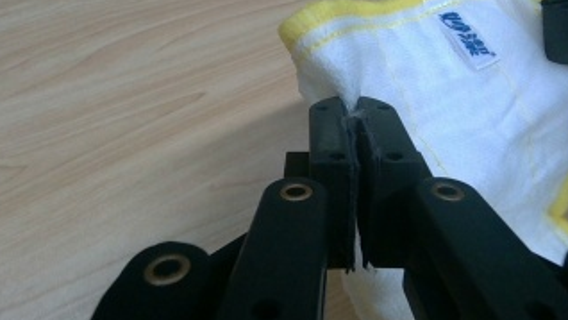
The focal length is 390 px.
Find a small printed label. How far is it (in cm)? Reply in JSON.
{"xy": [472, 47], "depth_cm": 13.1}
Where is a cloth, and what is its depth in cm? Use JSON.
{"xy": [434, 50], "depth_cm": 12.5}
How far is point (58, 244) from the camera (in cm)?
16.2
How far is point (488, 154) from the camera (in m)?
0.112
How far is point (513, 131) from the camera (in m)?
0.120
